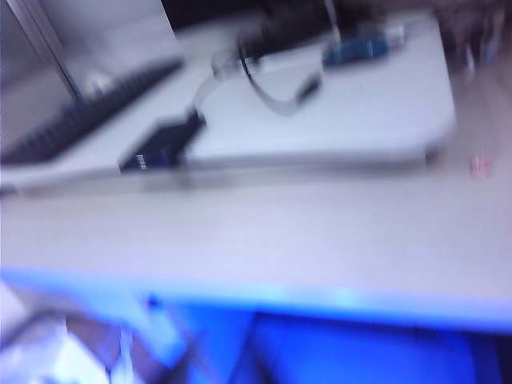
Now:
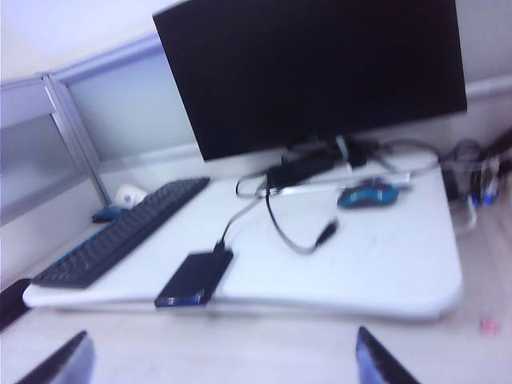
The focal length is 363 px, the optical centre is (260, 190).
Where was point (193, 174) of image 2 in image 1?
[164, 54]
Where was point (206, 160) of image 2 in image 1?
[176, 31]
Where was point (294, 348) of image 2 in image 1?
[271, 205]
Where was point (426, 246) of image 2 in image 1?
[418, 90]
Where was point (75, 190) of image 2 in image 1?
[38, 80]
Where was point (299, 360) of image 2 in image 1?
[276, 214]
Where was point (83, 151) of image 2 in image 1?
[41, 36]
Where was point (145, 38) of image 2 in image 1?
out of view
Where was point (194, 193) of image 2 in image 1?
[166, 73]
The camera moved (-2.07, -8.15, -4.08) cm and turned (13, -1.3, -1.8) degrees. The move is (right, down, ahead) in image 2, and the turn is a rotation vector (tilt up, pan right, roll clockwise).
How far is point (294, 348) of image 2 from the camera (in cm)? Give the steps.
In image 1: (271, 205)
Lens distortion: small
Without the rotation = (271, 205) rotated by (-13, 1.3, 1.8) degrees = (278, 290)
Parallax in y = 290 - 348 = -58 px
Pixels from centre = 290 - 190 = 100 px
Depth = (focal length * move down - pixels from centre * move ahead) / parallax = (363 * (-8.15) - 100 * (-4.08)) / (-58) = (-2958.45 - (-408)) / (-58) = -2550.45 / (-58) = 44.0 cm
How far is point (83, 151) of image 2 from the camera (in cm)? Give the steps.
In image 1: (41, 36)
Lens distortion: small
Without the rotation = (41, 36) rotated by (-13, 1.3, 1.8) degrees = (69, 121)
Parallax in y = 121 - 151 = -30 px
Pixels from centre = 121 - 190 = -69 px
Depth = (focal length * move down - pixels from centre * move ahead) / parallax = (363 * (-8.15) - (-69) * (-4.08)) / (-30) = (-2958.45 - 281.52) / (-30) = -3239.97 / (-30) = 108.0 cm
